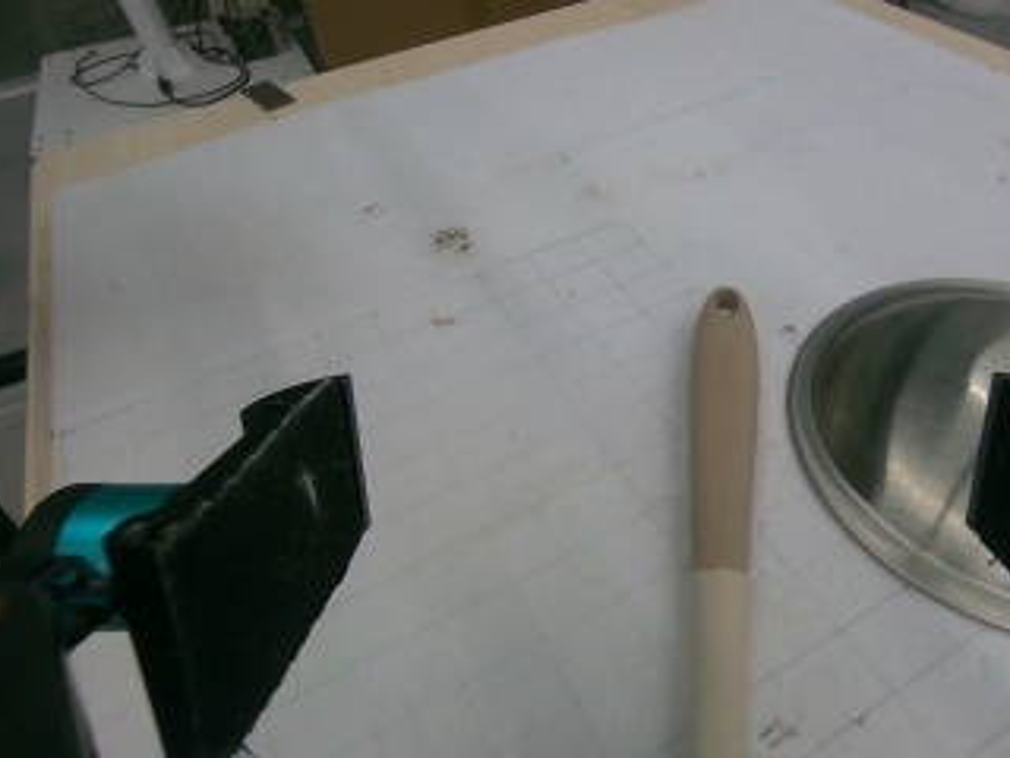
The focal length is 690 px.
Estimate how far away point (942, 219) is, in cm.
30.7
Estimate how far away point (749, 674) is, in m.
0.178
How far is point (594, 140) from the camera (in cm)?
37.4
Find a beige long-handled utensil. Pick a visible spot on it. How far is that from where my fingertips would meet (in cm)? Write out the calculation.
Where the fingertips would meet: at (647, 430), depth ≈ 11.2 cm
Beige long-handled utensil: at (724, 386), depth ≈ 22.8 cm
Forward = object depth - fingertip depth = 22.8 - 11.2 = 11.6 cm
Right of the fingertips ≈ 3.5 cm
Down from the fingertips ≈ -0.6 cm
Straight-line distance = √(forward² + right² + down²) = √(11.6² + 3.5² + (-0.6)²) = 12.1 cm
